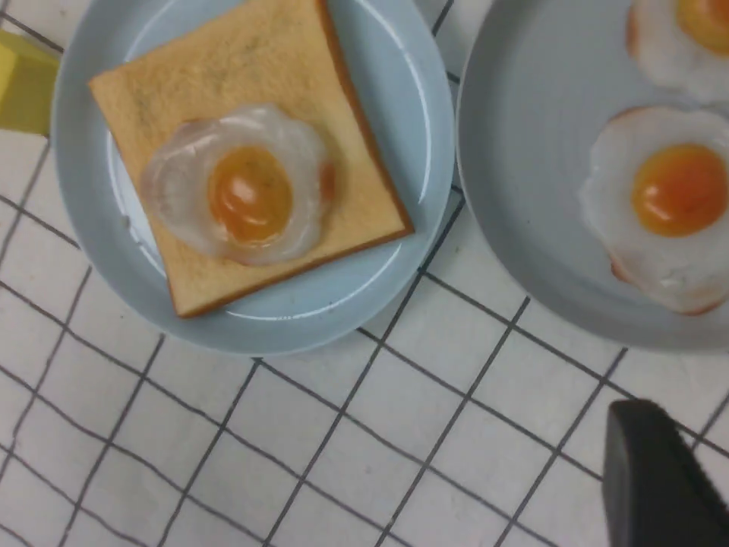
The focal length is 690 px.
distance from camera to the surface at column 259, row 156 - 0.297 m
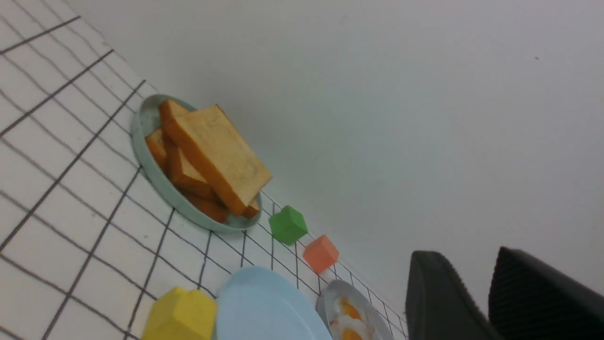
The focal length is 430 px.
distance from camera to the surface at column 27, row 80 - 0.398 m
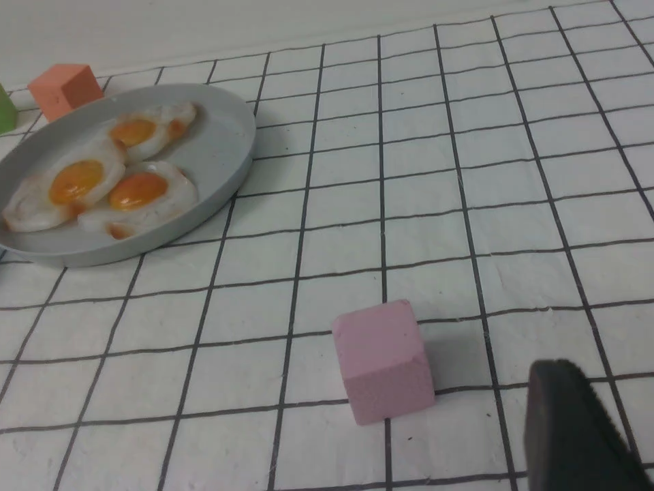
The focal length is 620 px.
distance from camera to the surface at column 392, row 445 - 0.255 m
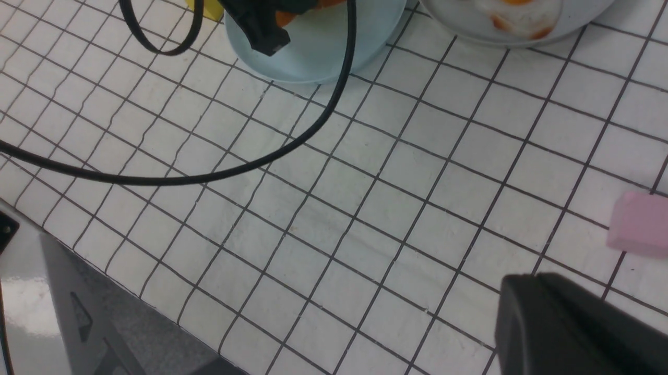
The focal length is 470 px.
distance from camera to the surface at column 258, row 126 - 0.458 m
